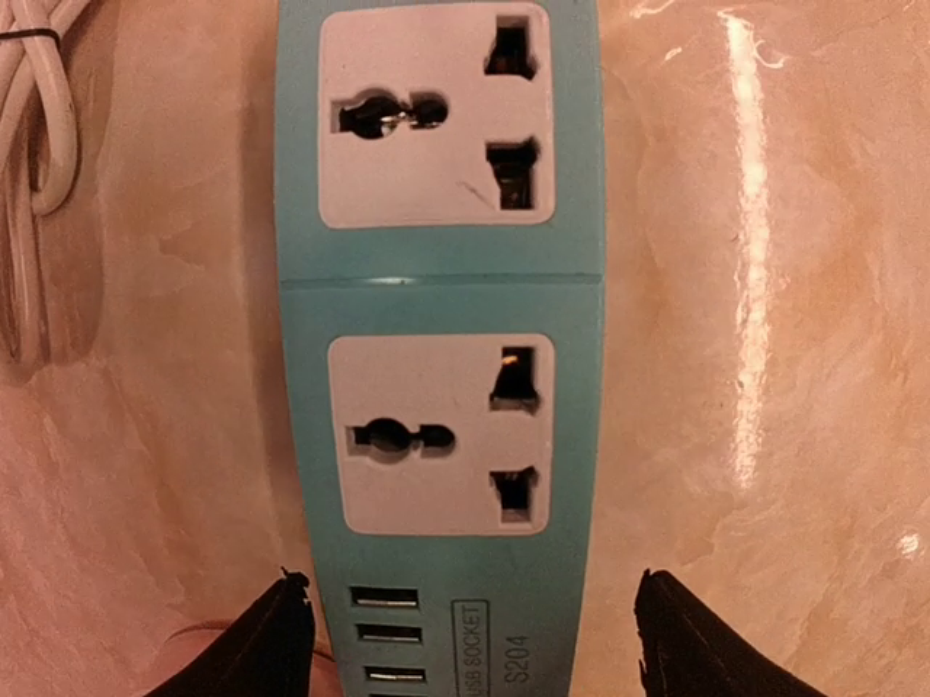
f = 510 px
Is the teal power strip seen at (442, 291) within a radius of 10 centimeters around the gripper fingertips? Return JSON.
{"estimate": true}
